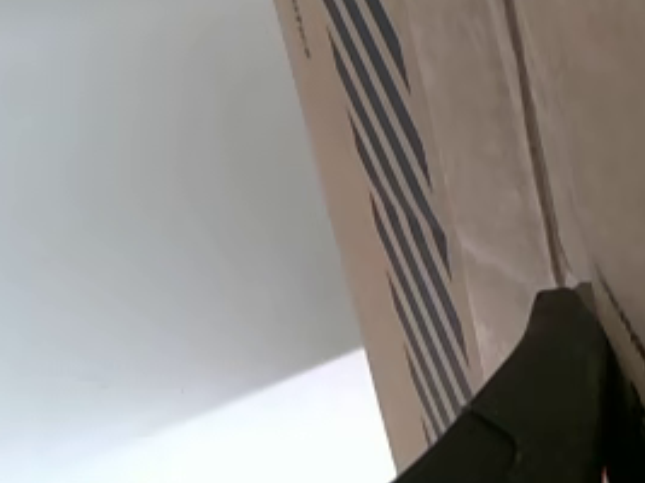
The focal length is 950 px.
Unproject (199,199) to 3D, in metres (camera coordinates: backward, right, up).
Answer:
(-0.329, -0.040, 0.014)

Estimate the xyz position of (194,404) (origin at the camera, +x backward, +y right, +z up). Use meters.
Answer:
(-0.325, -0.040, -0.052)

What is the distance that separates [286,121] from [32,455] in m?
0.13

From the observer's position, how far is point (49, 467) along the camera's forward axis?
31.5cm

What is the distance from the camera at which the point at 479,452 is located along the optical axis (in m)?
0.07

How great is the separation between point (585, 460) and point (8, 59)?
0.945 feet

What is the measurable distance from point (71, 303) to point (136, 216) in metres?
0.03

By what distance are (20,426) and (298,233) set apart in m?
0.10

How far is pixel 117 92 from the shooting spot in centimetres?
32.6

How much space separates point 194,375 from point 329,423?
0.05m

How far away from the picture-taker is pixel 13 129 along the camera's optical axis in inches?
12.52

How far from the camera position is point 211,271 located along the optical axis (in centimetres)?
32.8

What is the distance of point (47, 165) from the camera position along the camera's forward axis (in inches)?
12.58

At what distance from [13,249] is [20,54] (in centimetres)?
6.2

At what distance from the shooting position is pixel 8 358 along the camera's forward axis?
314 mm

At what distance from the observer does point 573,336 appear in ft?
0.29

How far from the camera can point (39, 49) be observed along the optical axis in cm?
32.1

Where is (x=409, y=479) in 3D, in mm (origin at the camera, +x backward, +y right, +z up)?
(-64, 6, -16)
